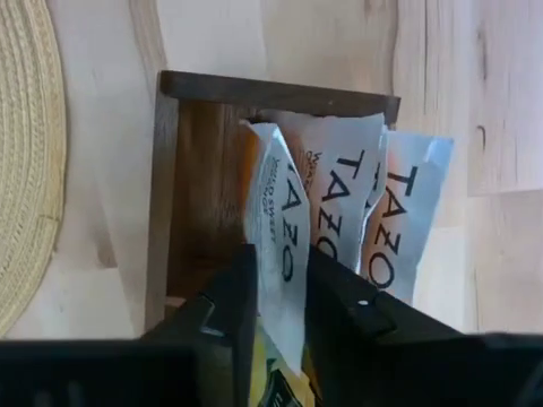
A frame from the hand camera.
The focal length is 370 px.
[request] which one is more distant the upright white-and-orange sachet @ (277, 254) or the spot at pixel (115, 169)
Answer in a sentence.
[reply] I'd go with the spot at pixel (115, 169).
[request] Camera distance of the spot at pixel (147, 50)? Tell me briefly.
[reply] Estimated at 158 millimetres.
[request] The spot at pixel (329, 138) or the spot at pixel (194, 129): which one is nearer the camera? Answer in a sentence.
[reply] The spot at pixel (329, 138) is closest.
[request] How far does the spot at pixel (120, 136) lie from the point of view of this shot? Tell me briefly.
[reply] 167 millimetres.
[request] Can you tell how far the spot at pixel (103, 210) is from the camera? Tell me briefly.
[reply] Estimated at 176 millimetres.
